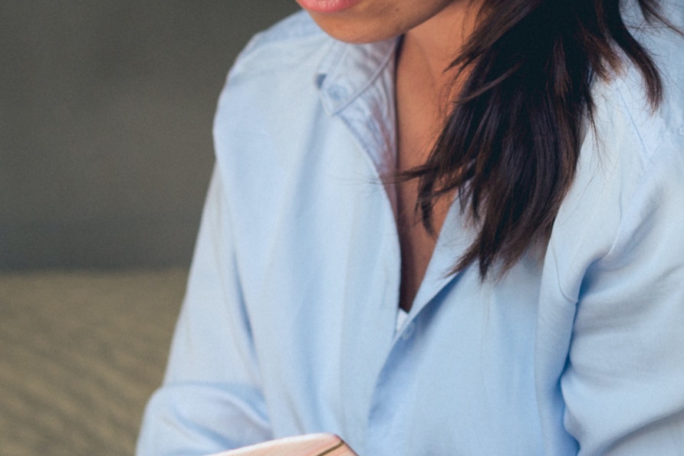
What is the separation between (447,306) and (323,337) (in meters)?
0.14

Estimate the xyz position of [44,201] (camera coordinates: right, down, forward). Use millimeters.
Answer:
(-707, -64, 3022)

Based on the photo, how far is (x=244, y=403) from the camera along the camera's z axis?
3.74 feet

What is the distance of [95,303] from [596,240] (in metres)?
1.52

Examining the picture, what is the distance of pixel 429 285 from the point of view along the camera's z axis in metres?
0.94

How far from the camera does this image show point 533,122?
34.0 inches

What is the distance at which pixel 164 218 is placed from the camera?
311 cm

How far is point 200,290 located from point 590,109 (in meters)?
0.46

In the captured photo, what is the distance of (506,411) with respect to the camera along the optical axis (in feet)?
3.08

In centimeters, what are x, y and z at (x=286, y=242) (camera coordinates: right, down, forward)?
(-5, 1, 108)

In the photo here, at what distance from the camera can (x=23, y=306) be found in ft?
7.20

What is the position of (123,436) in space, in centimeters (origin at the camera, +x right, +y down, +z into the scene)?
(-31, 30, 180)

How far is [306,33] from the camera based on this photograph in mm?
1160

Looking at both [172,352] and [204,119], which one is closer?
[172,352]

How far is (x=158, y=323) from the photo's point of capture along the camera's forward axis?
2136 mm

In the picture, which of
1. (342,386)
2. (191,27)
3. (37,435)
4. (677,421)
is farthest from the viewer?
(191,27)

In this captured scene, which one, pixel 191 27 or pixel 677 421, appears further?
pixel 191 27

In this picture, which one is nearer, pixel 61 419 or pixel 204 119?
pixel 61 419

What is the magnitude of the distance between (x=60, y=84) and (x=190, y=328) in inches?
75.9

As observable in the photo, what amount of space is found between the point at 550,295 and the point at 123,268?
237 cm

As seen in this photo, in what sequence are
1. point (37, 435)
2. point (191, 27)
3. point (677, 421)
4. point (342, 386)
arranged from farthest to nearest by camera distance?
point (191, 27) → point (37, 435) → point (342, 386) → point (677, 421)

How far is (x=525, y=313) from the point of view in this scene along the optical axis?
93 centimetres

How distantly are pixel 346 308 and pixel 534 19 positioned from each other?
278mm
